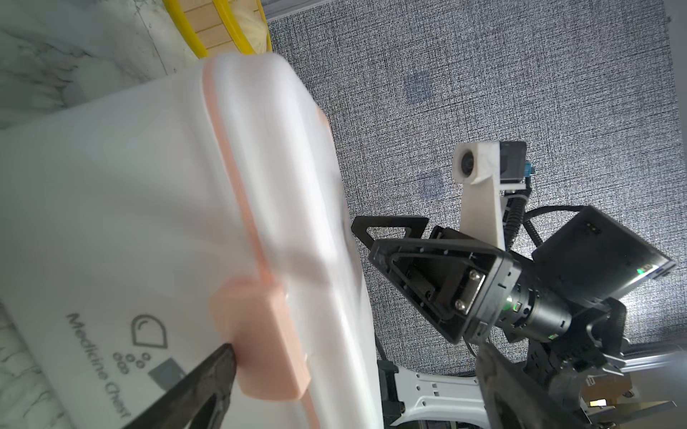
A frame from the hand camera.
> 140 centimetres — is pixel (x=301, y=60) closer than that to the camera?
Yes.
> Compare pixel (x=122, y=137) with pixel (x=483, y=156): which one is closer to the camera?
Pixel (x=122, y=137).
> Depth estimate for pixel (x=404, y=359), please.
66.3 centimetres.
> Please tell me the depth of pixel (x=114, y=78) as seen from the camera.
18.6 centimetres.
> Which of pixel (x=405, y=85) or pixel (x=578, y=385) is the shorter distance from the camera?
Pixel (x=578, y=385).
